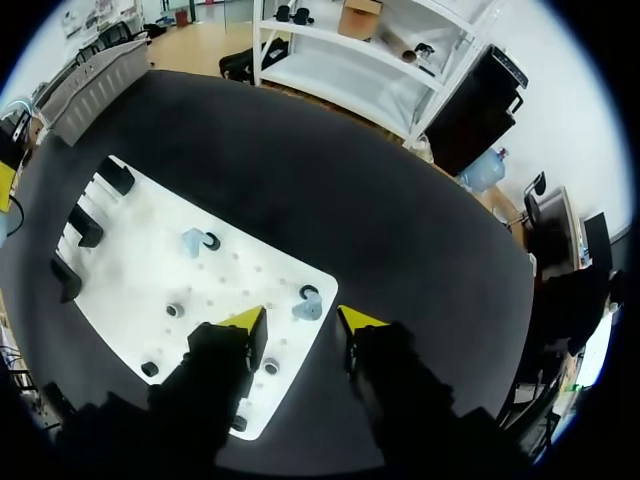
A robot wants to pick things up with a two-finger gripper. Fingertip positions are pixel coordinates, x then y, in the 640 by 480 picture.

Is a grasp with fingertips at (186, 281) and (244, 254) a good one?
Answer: No

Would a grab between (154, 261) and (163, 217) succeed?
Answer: No

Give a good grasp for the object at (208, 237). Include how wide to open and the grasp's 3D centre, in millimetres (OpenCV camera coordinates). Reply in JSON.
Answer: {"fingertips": [[197, 288], [210, 211]], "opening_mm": 61, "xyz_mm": [-78, 11, 145]}

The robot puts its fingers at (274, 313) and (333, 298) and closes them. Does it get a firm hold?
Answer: Yes

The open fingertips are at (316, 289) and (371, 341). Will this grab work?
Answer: No

